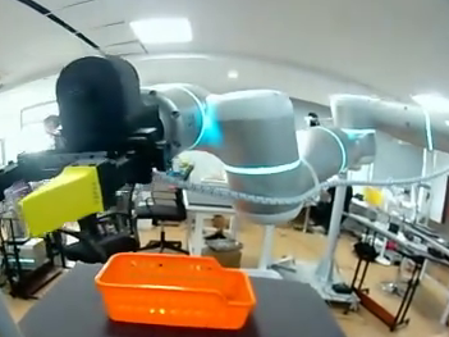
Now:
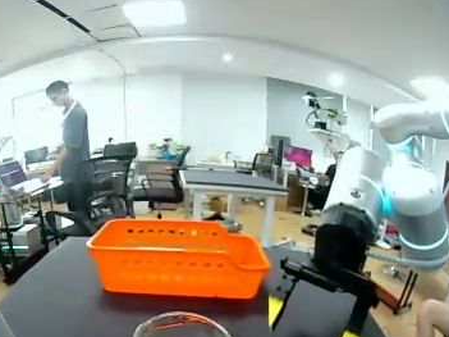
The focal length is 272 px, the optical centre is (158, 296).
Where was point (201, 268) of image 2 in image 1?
[194, 303]
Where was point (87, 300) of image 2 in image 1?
[95, 328]
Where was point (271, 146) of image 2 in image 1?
hidden
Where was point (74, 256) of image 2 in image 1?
[82, 285]
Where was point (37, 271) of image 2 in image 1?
[49, 297]
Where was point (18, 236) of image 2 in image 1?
[24, 250]
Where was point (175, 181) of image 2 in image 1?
[179, 200]
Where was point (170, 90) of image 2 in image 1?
hidden
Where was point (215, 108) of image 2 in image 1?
hidden
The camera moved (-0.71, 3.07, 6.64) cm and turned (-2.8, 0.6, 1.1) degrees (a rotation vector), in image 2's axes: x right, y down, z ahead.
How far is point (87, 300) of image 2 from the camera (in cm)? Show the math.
Same point in image 1: (95, 328)
Lens distortion: small
With the camera's turn undone = (95, 328) rotated by (2.8, -0.6, -1.1) degrees = (93, 316)
Parallax in y = 316 - 300 = 16 px
Pixels from centre = 316 - 296 = 20 px
Depth = (focal length * move down - pixels from centre * move ahead) / parallax = (272 * 3.07 - 20 * 6.64) / 16 = (835.04 - 132.8) / 16 = 702.24 / 16 = 43.9 cm
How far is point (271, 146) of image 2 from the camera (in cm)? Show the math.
Same point in image 1: hidden, so can't triangulate
Depth ~ 421.4 cm
